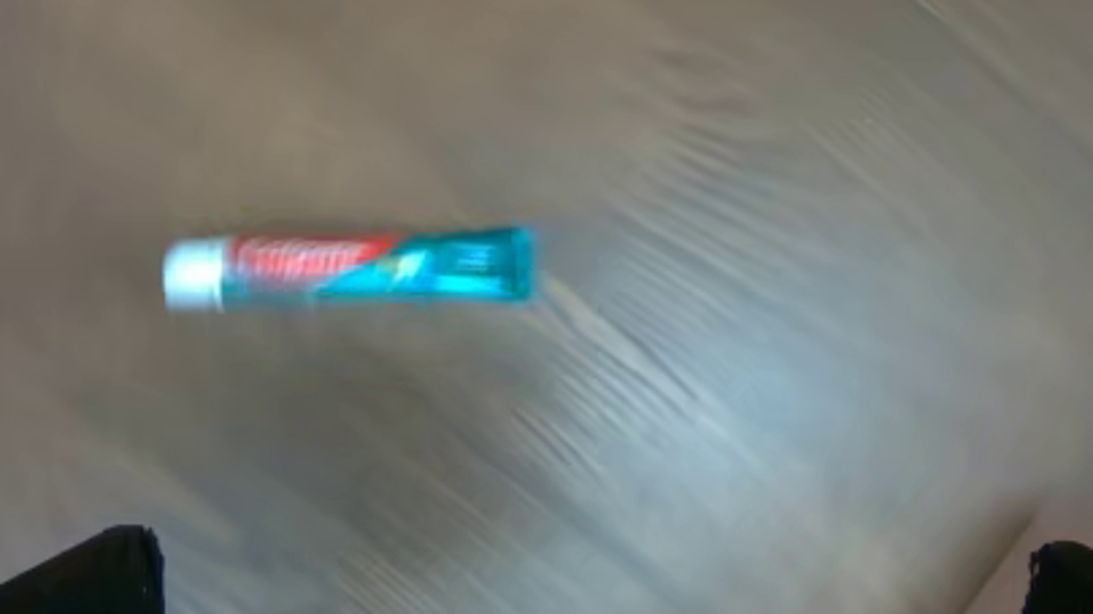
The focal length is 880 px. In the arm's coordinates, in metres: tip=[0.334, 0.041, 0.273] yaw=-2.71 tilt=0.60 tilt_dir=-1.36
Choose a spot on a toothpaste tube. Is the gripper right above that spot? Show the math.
Toothpaste tube: at (239, 271)
Where the gripper would land: (499, 421)
Error right in the picture ≈ -0.108 m
Error up in the picture ≈ 0.061 m
Picture right, in the arm's axes = (cos(yaw), sin(yaw)) = (cos(-2.71), sin(-2.71)) = (-0.908, -0.418)
Picture up, in the arm's axes = (-sin(yaw), cos(yaw)) = (0.418, -0.908)
Move = error right × picture right + error up × picture up = -0.108 × (-0.908, -0.418) + 0.061 × (0.418, -0.908) = (0.124, -0.010) m
New position = tip + move = (0.334, 0.041) + (0.124, -0.010) = (0.458, 0.031) m
Distance to move = √(0.124² + (-0.010)²) = 0.124 m
Lined up (within 0.02 m)? 0.124 ≥ 0.02, so no
